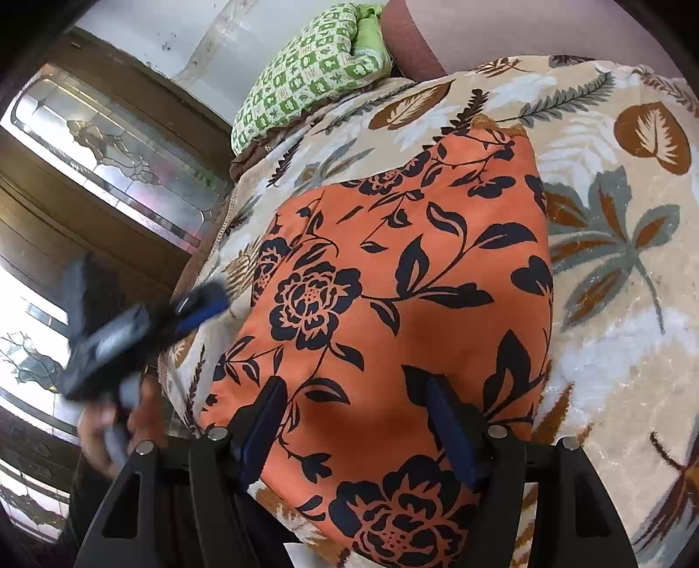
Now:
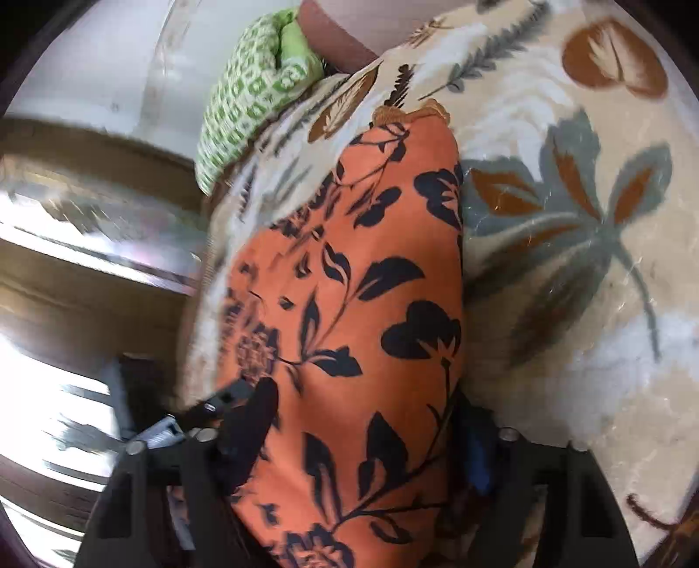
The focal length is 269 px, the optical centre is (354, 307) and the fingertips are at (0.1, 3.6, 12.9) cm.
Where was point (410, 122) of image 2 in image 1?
[508, 135]
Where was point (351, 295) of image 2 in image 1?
[470, 244]
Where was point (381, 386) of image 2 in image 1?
[513, 311]
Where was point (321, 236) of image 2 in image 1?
[419, 198]
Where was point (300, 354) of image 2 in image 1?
[400, 291]
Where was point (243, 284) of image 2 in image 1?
[301, 227]
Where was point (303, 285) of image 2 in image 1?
[400, 233]
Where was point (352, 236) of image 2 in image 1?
[467, 201]
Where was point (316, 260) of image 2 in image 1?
[417, 215]
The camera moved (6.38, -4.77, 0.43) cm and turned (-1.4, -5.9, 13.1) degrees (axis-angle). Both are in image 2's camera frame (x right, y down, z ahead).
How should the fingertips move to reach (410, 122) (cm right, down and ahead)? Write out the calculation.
Same point in image 1: (508, 135)
Lens distortion: too large to triangulate
Estimated depth ≈ 12.5 cm
Right of the camera ≈ 3.2 cm
Down from the camera ≈ -10.6 cm
Offset = (right, down, depth) - fingertips = (3.2, -10.6, 12.5) - (0.1, 3.6, 12.9) = (3.1, -14.2, -0.4) cm
Between the fingers? no
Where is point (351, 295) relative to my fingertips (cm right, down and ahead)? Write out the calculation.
Same point in image 1: (470, 244)
Lens distortion: too large to triangulate
Estimated depth ≈ 11.6 cm
Right of the camera = (x - centre x) · depth / focal length = (351 - 354) · 11.6 / 269 = -0.1 cm
Down from the camera = (y - centre y) · depth / focal length = (295 - 307) · 11.6 / 269 = -0.5 cm
Offset = (right, down, depth) - fingertips = (-0.1, -0.5, 11.6) - (0.1, 3.6, 12.9) = (-0.2, -4.1, -1.3) cm
Between the fingers? no
